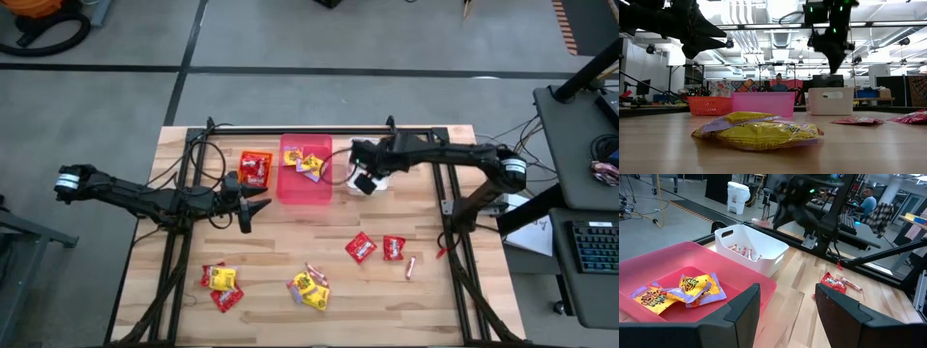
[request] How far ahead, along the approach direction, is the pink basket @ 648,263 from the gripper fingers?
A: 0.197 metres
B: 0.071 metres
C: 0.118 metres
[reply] A
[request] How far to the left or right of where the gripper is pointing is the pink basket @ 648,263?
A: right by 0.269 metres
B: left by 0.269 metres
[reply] B
